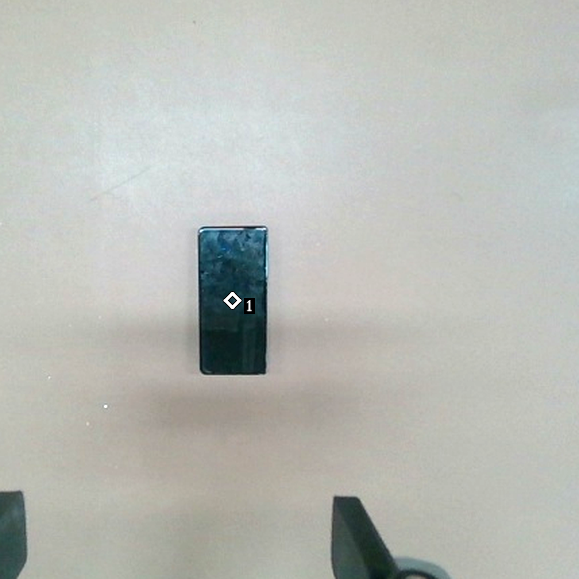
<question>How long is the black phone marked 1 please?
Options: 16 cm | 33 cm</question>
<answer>16 cm</answer>
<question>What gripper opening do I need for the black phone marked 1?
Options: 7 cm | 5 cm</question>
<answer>7 cm</answer>
